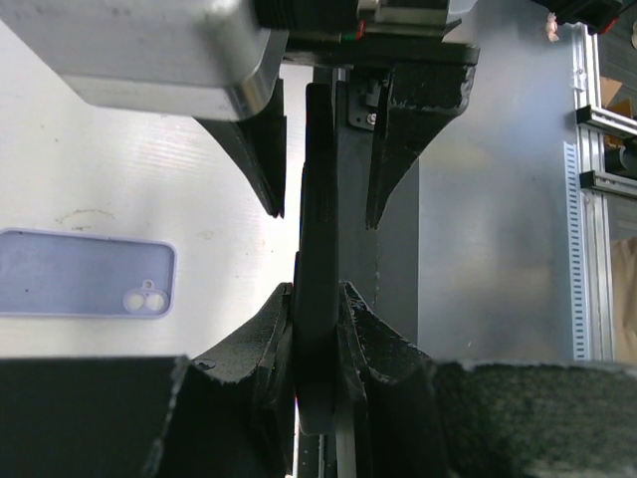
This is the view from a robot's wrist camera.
Looking through the camera, the surface at x=197, y=303 is about 39.8 cm away.
The range from the camera to the surface at x=482, y=37 is 62.9 cm.
The scene depth at the surface at x=213, y=296 is 40.6 cm.
Along the camera's viewing axis, the surface at x=74, y=39 is 6.1 cm out.
Checking the surface at x=280, y=226 against the surface at x=202, y=75, the farther from the camera turns out to be the surface at x=280, y=226.
As far as I can tell, the surface at x=26, y=256 is 34.1 cm from the camera.
The distance separating the surface at x=197, y=303 and the surface at x=26, y=256 is roughly 15.5 cm.
